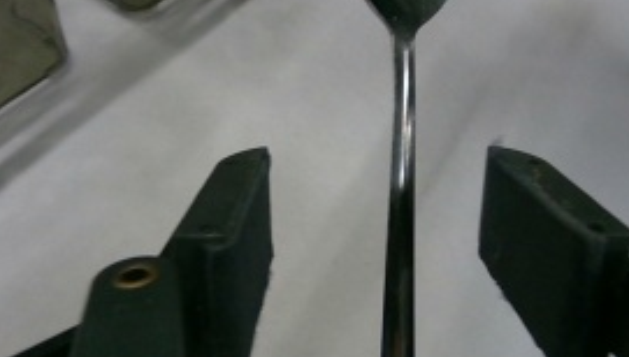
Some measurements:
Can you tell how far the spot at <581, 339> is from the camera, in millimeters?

73 mm.

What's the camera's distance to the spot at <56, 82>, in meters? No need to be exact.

0.19 m.

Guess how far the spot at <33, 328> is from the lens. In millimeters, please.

153 mm.

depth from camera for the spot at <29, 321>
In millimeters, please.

154 mm.

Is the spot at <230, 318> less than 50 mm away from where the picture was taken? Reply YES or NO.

NO.

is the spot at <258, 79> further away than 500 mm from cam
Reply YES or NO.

NO.

